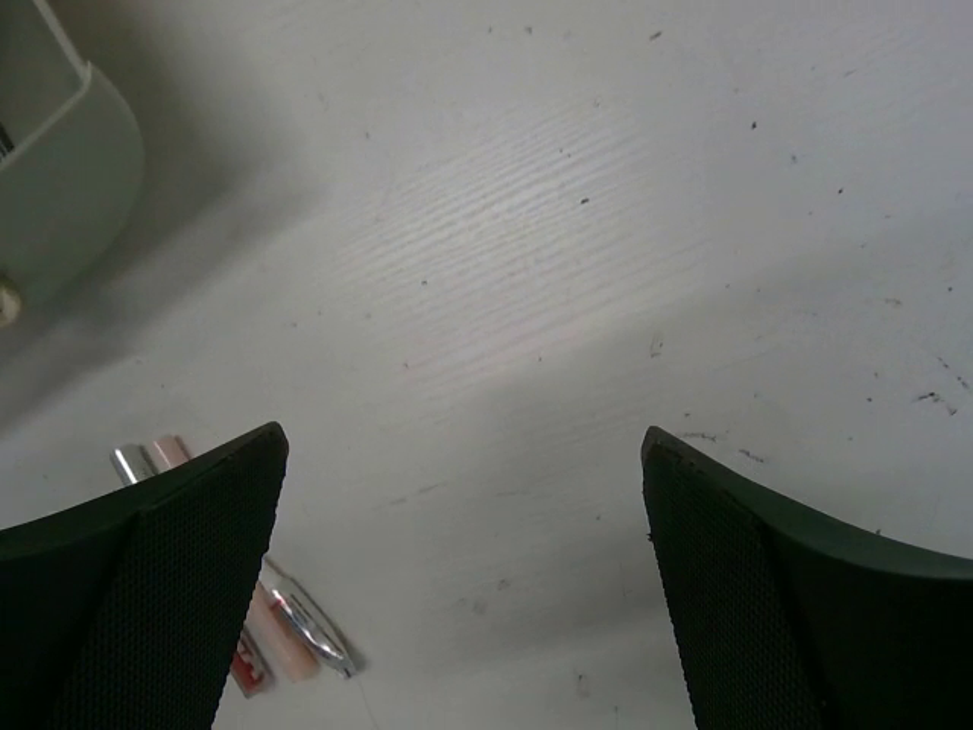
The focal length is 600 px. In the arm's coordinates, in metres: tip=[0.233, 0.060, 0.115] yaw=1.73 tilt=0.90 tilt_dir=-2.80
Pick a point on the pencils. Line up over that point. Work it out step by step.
Pencils: pixel (282, 631)
Where the gripper would land: (528, 411)
Error right in the picture ≈ -0.113 m
Error up in the picture ≈ -0.104 m
Picture right, in the arm's axes = (cos(yaw), sin(yaw)) = (cos(1.73), sin(1.73)) = (-0.159, 0.987)
Picture up, in the arm's axes = (-sin(yaw), cos(yaw)) = (-0.987, -0.159)
Move = error right * picture right + error up * picture up = -0.113 * (-0.159, 0.987) + (-0.104) * (-0.987, -0.159) = (0.121, -0.095) m
Goal = tip + move = (0.233, 0.060) + (0.121, -0.095) = (0.354, -0.035) m
Length of the move = sqrt(0.121^2 + (-0.095)^2) = 0.154 m
Lined up already (within 0.02 m)? 0.154 >= 0.02, so no
